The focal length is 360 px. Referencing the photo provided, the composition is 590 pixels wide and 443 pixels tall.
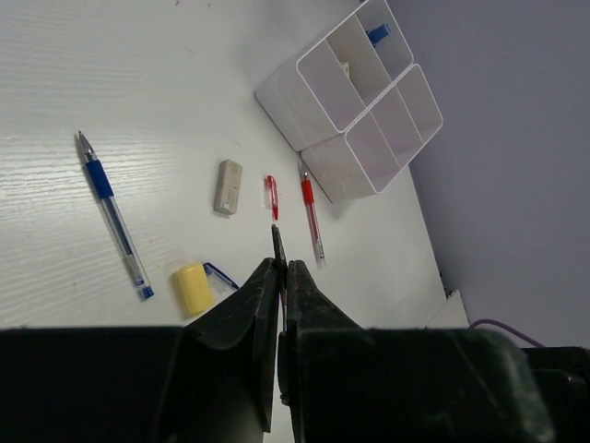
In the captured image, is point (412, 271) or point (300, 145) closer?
point (300, 145)

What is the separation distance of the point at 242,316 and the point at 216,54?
1.240ft

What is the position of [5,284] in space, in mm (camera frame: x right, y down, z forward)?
(-182, 36, 221)

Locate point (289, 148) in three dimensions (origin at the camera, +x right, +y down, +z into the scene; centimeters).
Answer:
(-1.1, -9.8, 45.2)

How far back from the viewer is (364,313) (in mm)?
504

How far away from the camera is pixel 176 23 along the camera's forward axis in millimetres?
361

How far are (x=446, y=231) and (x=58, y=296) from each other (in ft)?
2.297

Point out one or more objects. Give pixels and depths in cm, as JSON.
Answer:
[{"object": "tray", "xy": [281, 105], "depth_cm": 41.7}, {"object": "blue pen", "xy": [113, 215], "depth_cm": 27.6}]

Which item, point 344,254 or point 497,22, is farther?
point 497,22

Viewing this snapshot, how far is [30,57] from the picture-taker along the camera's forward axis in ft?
0.841

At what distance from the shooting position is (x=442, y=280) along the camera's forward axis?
78.1 cm

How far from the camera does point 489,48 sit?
2.095 ft

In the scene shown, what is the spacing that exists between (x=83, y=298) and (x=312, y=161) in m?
0.300

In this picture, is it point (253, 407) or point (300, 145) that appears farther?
point (300, 145)

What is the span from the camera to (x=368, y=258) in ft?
1.768

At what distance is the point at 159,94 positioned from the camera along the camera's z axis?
12.98 inches

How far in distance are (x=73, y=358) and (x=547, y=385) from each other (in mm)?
147

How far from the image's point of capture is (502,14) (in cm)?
61.7
